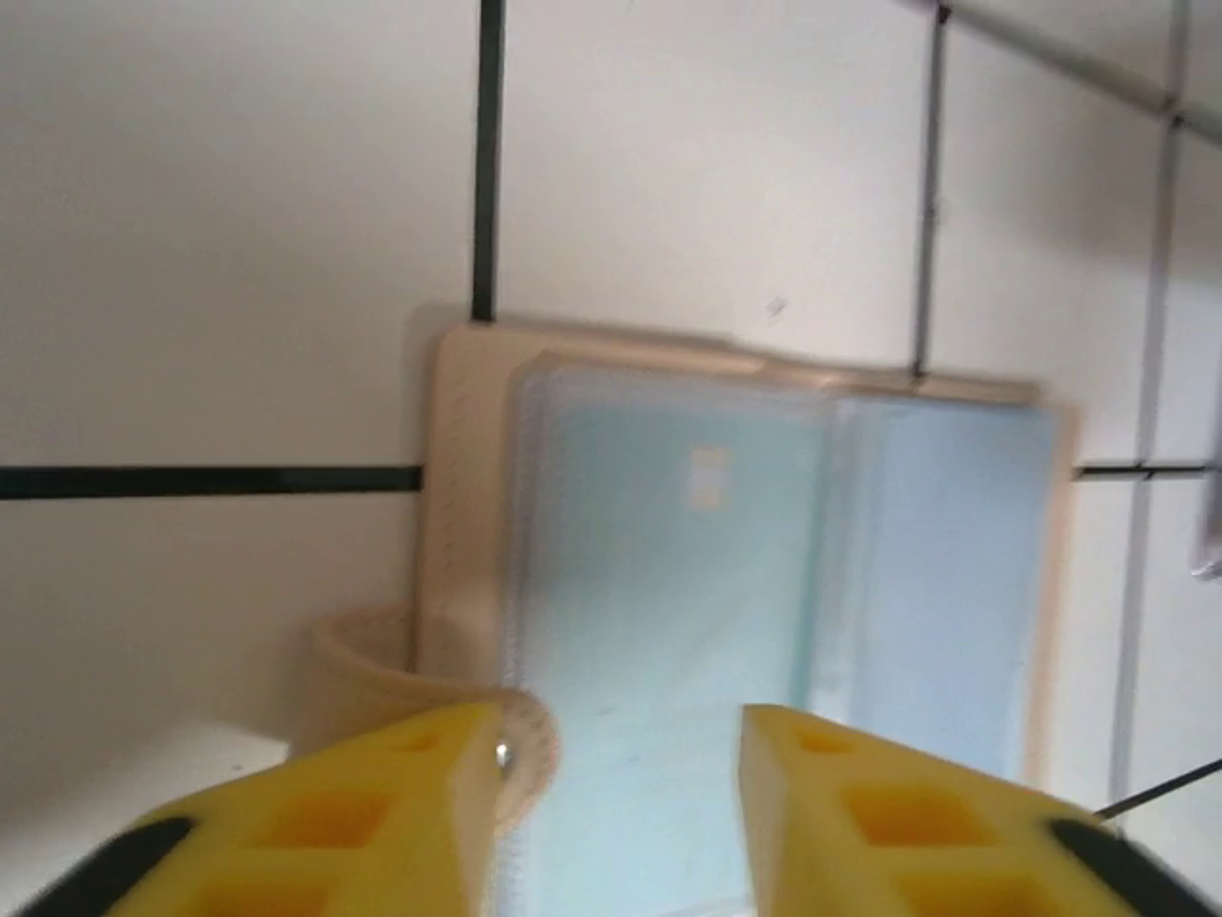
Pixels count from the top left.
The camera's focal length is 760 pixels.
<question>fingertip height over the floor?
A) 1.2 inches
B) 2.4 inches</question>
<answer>A</answer>
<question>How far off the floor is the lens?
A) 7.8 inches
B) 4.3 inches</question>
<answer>B</answer>
